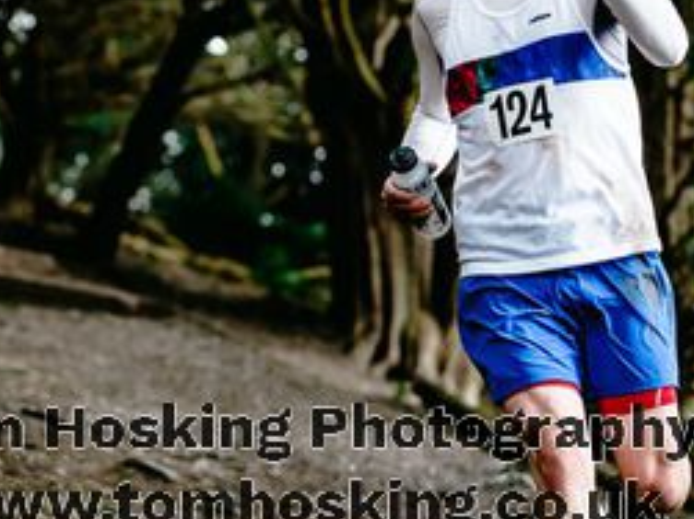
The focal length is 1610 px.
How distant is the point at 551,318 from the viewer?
4221 mm

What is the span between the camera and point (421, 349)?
43.7 feet

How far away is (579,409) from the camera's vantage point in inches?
163

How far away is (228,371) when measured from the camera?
11450 millimetres

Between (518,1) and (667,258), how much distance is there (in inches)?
293

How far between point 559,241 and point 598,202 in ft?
0.48

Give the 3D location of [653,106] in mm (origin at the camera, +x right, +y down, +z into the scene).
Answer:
(1921, -961, 10131)

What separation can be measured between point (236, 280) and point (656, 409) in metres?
14.4

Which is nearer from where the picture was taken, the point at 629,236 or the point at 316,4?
the point at 629,236

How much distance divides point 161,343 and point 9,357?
2056 mm

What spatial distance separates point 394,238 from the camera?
1307cm

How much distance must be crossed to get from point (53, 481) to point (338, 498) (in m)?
1.64

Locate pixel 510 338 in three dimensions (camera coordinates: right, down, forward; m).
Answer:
(0.42, 0.20, 4.18)

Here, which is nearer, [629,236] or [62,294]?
[629,236]

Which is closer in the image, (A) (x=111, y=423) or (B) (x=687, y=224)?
(A) (x=111, y=423)

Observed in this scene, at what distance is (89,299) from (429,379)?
2.86 meters

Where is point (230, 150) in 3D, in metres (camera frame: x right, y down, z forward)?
(-1.63, -1.53, 22.55)

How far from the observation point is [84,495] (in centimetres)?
715

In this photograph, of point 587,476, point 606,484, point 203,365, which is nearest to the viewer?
point 587,476

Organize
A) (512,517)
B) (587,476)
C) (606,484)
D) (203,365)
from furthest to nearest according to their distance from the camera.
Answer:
(203,365) > (606,484) > (512,517) > (587,476)

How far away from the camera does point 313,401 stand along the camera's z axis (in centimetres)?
1097

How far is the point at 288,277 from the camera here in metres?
18.0

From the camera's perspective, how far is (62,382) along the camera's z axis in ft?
32.0
